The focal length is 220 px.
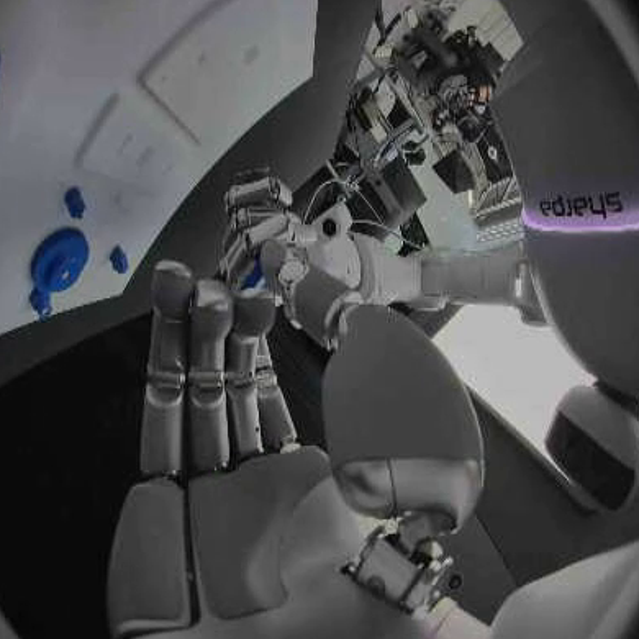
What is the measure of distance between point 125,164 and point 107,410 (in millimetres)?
684

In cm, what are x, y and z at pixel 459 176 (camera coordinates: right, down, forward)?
(179.1, -143.7, 229.2)

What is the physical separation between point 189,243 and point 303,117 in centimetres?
28.1

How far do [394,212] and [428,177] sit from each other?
2067 millimetres

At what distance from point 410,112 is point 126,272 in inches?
57.85

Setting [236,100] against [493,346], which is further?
[493,346]

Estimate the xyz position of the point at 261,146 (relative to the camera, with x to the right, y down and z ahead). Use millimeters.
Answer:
(-87, -217, 299)

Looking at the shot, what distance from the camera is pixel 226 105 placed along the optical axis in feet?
0.554

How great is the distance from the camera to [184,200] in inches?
9.86

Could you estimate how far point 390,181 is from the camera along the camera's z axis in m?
1.197

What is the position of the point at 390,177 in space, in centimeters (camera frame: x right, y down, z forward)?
(43.5, -67.5, 119.8)

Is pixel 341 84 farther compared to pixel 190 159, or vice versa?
pixel 341 84

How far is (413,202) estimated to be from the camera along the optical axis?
121.2 cm

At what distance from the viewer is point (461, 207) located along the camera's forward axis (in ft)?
8.663

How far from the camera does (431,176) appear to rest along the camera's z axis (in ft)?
8.589

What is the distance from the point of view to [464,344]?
2123 millimetres

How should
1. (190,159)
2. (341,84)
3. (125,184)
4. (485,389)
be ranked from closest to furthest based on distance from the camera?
1. (125,184)
2. (190,159)
3. (341,84)
4. (485,389)

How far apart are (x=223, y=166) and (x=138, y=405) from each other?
72.4 centimetres

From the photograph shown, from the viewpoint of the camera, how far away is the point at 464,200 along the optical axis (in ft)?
8.600

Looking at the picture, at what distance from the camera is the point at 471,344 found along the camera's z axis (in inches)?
80.83

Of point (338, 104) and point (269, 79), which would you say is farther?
point (338, 104)

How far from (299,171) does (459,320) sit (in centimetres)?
246.2

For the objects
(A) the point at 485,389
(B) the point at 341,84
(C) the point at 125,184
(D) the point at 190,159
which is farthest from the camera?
(A) the point at 485,389
